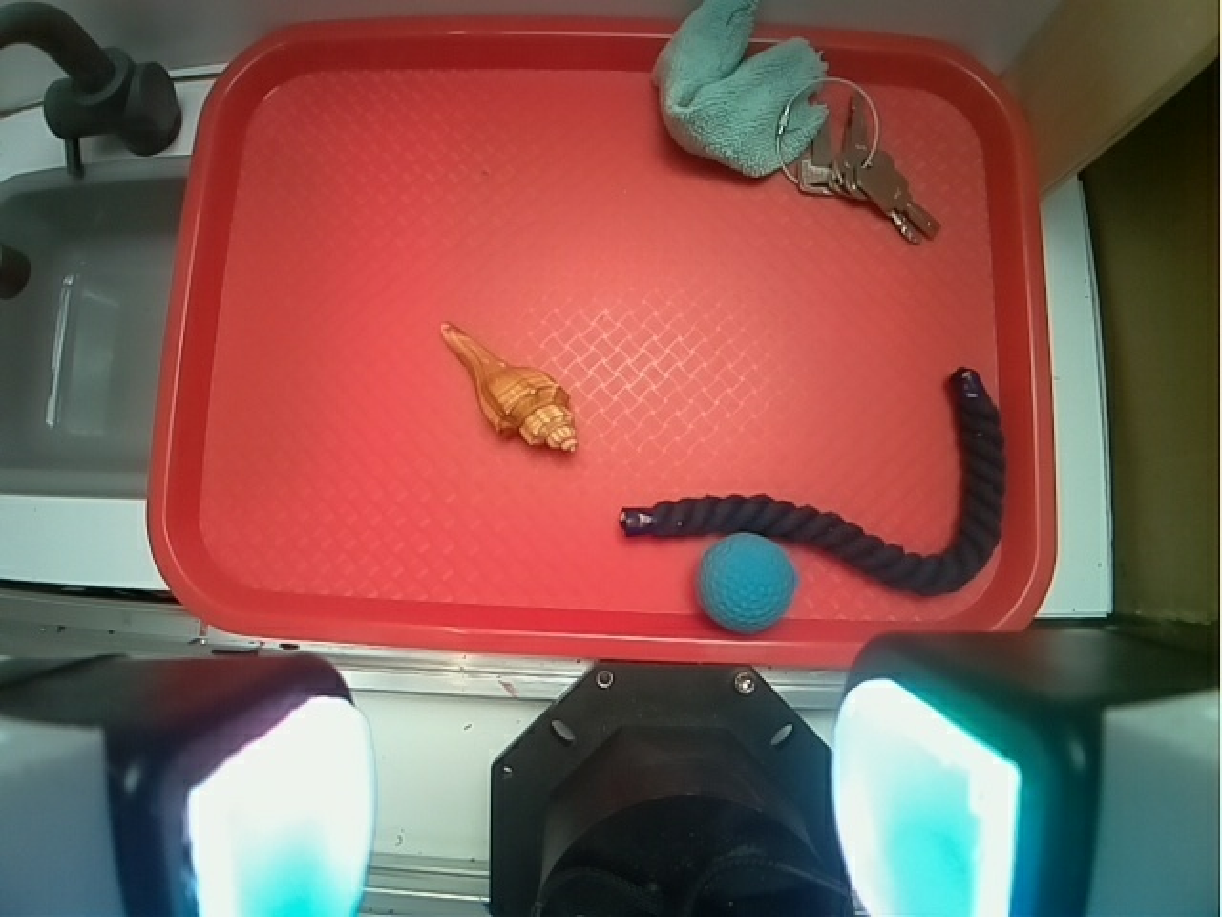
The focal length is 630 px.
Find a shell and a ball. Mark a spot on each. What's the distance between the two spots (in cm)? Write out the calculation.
Shell: pixel (516, 392), depth ≈ 27.0 cm
Ball: pixel (745, 581), depth ≈ 25.6 cm
Difference across the image ≈ 12.3 cm
Depth difference = 27.0 - 25.6 = 1.4 cm
Distance = sqrt(difference across the image^2 + depth difference^2) = sqrt(12.3^2 + 1.4^2) = 12.4 cm
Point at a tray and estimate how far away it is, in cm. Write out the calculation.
Position in the image: (191, 384)
Edge pixels: (168, 319), (1049, 358)
Size in pixels = sqrt((1049 - 168)^2 + (358 - 319)^2) = 882 px
Actual size ≈ 42.1 cm
Depth = focal length * actual size / size in pixels = 630 * 42.1 / 882 = 30.1 cm
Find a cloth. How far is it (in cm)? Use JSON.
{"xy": [737, 86], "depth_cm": 28.2}
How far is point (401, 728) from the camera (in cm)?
28.6
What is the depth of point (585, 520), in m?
0.292
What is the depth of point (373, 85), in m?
0.318
